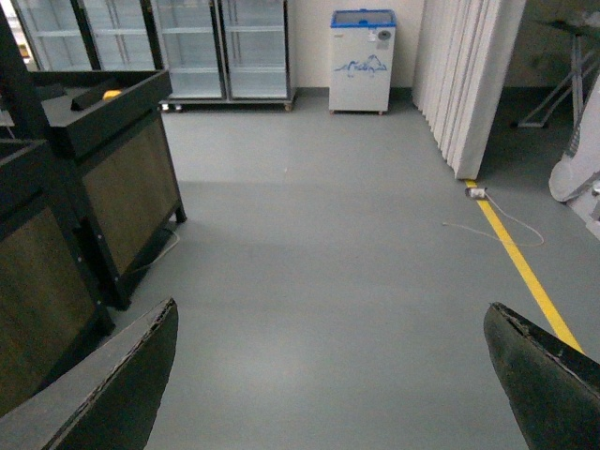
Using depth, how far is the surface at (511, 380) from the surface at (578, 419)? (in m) It's about 0.018 meters.
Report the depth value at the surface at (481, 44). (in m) Depth: 1.880 meters.
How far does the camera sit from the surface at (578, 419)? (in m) It's roughly 0.071 meters from the lens.
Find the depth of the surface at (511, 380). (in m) The depth is 0.089 meters.
